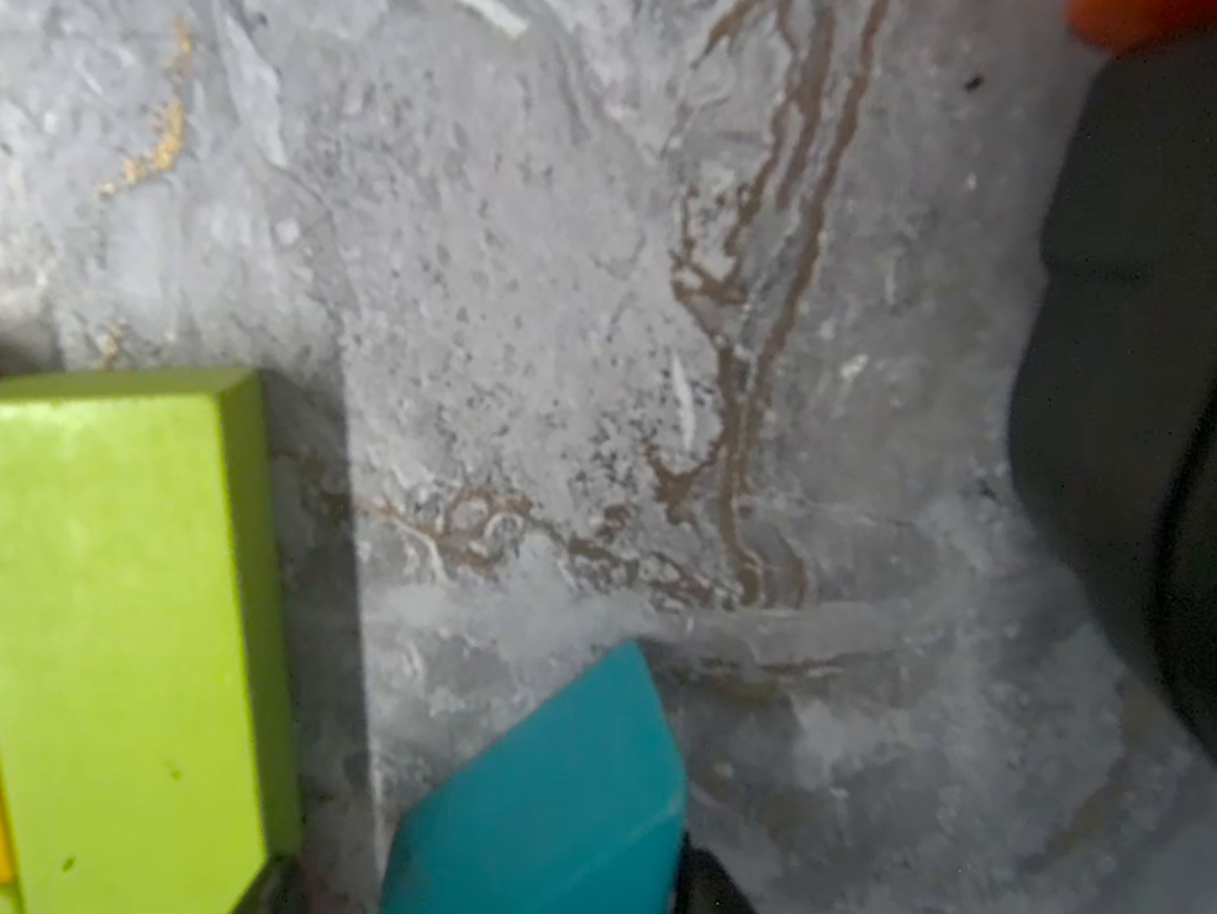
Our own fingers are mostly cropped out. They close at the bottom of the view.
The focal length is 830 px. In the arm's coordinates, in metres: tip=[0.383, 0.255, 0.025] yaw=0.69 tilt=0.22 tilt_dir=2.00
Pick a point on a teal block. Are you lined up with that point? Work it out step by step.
Teal block: at (535, 857)
Where the gripper would land: (499, 904)
Gap right in the image ≈ 0.003 m
Gap up in the image ≈ 0.012 m
Image right, in the arm's axes = (cos(yaw), sin(yaw)) = (cos(0.69), sin(0.69)) = (0.771, 0.637)
Image up, in the arm's axes = (-sin(yaw), cos(yaw)) = (-0.637, 0.771)
Move = gap right × image right + gap up × image up = 0.003 × (0.771, 0.637) + 0.012 × (-0.637, 0.771) = (-0.005, 0.011) m
Target = tip + move = (0.383, 0.255) + (-0.005, 0.011) = (0.378, 0.266) m
Distance to move = √((-0.005)² + 0.011²) = 0.012 m
Lined up (within 0.02 m)? 0.012 < 0.02, so yes
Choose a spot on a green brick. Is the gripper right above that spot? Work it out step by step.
Green brick: at (106, 471)
Where the gripper would land: (499, 904)
Gap right in the image ≈ -0.039 m
Gap up in the image ≈ 0.049 m
Image right, in the arm's axes = (cos(yaw), sin(yaw)) = (cos(0.69), sin(0.69)) = (0.771, 0.637)
Image up, in the arm's axes = (-sin(yaw), cos(yaw)) = (-0.637, 0.771)
Move = gap right × image right + gap up × image up = -0.039 × (0.771, 0.637) + 0.049 × (-0.637, 0.771) = (-0.061, 0.013) m
Target = tip + move = (0.383, 0.255) + (-0.061, 0.013) = (0.322, 0.268) m
Distance to move = √((-0.061)² + 0.013²) = 0.062 m
Lined up (within 0.02 m)? 0.062 ≥ 0.02, so no
